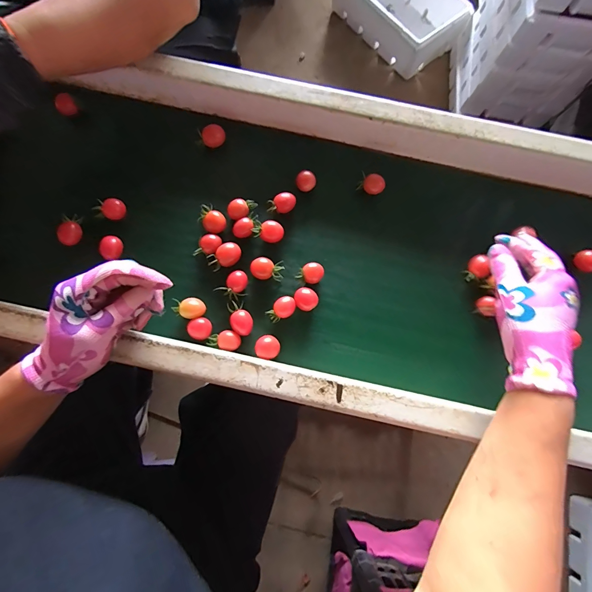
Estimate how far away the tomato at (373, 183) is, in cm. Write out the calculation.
Edge pixels: (362, 184), (385, 184)
Real size ≈ 3.0 cm
Size in pixels = 385 − 362 = 23 px
Focal length ≈ 330 px
Distance from the camera = focal length × real size / size in pixels = 330 × 3.0 / 23 = 43.0 cm
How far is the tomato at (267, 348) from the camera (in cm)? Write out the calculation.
Edge pixels: (254, 347), (280, 347)
Real size ≈ 3.0 cm
Size in pixels = 280 − 254 = 26 px
Distance from the camera = focal length × real size / size in pixels = 330 × 3.0 / 26 = 38.1 cm
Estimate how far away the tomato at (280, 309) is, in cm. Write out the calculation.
Edge pixels: (270, 319), (294, 299)
Real size ≈ 3.7 cm
Size in pixels = √((294 − 270)² + (319 − 299)²) = 31 px
Distance from the camera = focal length × real size / size in pixels = 330 × 3.7 / 31 = 39.4 cm
